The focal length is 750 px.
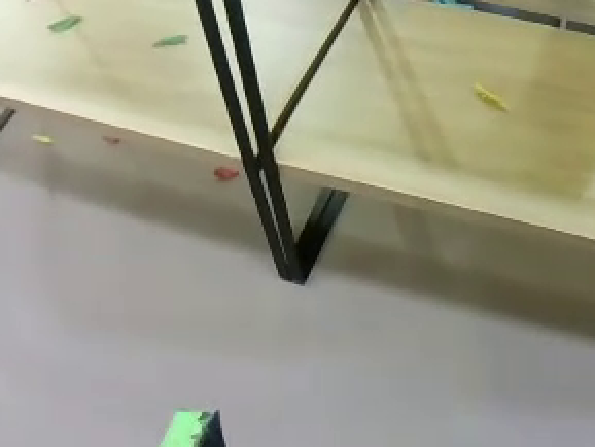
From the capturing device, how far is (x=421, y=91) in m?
0.528

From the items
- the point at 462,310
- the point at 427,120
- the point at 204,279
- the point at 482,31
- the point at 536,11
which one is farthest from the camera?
the point at 204,279

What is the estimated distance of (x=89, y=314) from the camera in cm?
65.2

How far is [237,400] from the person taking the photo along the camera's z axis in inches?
23.15

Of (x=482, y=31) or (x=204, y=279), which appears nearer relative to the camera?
(x=482, y=31)

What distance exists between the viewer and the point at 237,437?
57.0 cm

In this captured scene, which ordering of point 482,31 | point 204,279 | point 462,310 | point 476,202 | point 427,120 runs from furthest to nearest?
point 204,279 → point 462,310 → point 482,31 → point 427,120 → point 476,202

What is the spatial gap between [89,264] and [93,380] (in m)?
0.117

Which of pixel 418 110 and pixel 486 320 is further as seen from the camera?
pixel 486 320

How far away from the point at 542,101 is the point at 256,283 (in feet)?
0.947

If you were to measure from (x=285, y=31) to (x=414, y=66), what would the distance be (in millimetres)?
114

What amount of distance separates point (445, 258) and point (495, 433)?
16.3 cm

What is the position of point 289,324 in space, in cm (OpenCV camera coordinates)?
(-0.8, 8.4, 62.0)

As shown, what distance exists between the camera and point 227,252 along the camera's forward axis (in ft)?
2.193

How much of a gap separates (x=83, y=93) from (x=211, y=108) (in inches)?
4.49

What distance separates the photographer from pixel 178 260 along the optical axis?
0.671m

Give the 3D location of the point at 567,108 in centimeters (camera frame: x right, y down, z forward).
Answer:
(19.1, -8.3, 50.1)

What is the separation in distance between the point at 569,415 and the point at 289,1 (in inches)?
16.12

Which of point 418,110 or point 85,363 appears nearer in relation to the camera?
point 418,110

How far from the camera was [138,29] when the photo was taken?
61.5 cm

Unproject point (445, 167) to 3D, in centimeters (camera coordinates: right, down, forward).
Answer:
(9.8, -3.7, 48.6)

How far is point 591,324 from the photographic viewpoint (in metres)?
0.575

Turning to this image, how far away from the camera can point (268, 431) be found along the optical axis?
56.9cm
